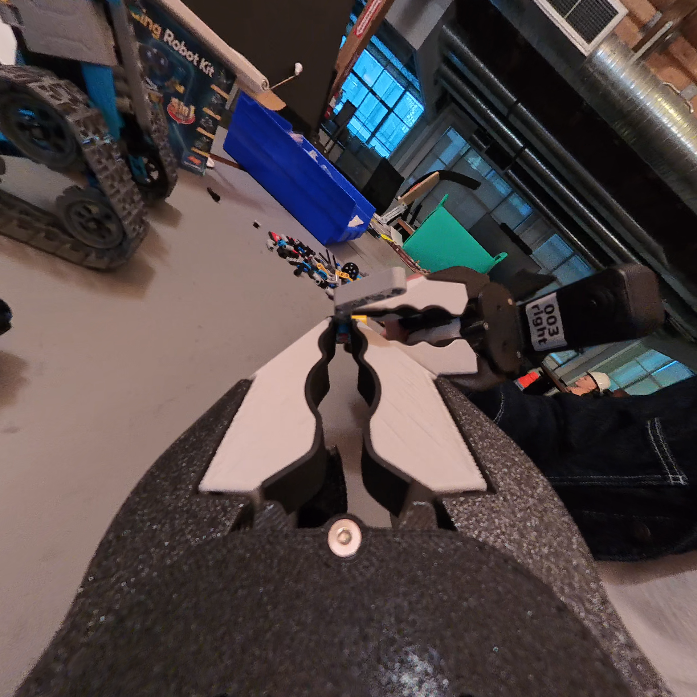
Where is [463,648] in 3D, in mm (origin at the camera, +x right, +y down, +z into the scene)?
(16, 41, 40)

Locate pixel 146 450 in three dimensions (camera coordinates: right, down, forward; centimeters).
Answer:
(-9.9, 5.0, 14.3)

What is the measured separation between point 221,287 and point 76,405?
15.6cm

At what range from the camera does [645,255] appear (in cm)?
412.2

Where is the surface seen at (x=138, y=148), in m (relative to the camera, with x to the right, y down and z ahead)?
(-0.148, -0.141, 0.206)

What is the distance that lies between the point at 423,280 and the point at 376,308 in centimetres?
4.6

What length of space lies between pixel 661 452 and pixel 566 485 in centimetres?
9.3

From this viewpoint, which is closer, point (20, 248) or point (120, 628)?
point (120, 628)

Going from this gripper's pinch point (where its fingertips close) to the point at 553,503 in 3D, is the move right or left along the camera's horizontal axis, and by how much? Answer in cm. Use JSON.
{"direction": "right", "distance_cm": 4.3}

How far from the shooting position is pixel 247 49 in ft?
1.18

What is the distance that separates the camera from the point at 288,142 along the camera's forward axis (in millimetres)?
515

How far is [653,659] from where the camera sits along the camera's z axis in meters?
0.21

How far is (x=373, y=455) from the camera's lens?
0.233 ft

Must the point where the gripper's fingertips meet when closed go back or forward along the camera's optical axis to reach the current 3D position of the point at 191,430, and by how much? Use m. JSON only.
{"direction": "back", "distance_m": 0.076}

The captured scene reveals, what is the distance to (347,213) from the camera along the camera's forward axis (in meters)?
0.54

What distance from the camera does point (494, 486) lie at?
0.06 m

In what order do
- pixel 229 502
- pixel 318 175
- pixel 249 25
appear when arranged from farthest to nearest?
1. pixel 318 175
2. pixel 249 25
3. pixel 229 502

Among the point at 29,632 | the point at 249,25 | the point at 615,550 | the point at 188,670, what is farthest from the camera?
the point at 249,25

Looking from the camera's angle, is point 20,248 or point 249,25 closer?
point 20,248

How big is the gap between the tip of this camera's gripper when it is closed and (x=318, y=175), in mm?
478

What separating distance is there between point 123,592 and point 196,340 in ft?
0.60

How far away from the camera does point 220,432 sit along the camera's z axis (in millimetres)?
76

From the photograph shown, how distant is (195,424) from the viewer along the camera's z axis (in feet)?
0.26

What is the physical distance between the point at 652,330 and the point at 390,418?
0.19 metres

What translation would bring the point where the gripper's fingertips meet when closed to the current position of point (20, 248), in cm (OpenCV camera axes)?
(-18.8, -4.3, 1.5)

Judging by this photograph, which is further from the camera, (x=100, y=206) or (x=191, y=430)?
(x=100, y=206)

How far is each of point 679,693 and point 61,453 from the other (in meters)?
0.39
